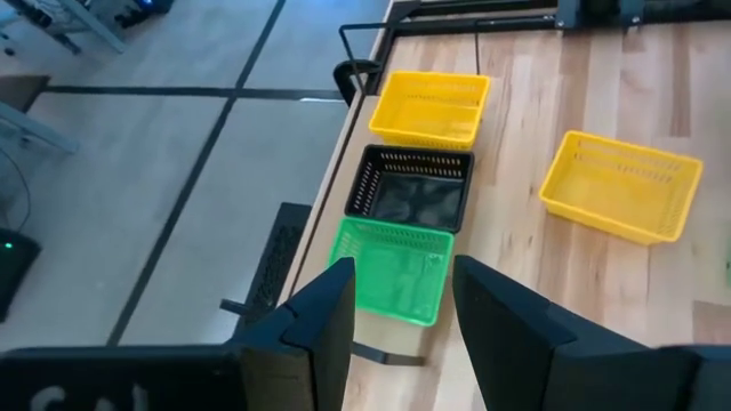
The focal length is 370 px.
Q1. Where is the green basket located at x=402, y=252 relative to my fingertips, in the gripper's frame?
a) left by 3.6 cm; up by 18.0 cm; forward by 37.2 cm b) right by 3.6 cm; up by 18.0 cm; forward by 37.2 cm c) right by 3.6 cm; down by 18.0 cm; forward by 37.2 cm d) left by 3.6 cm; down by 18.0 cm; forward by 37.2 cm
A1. c

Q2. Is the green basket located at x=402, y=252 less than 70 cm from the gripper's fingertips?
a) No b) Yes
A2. b

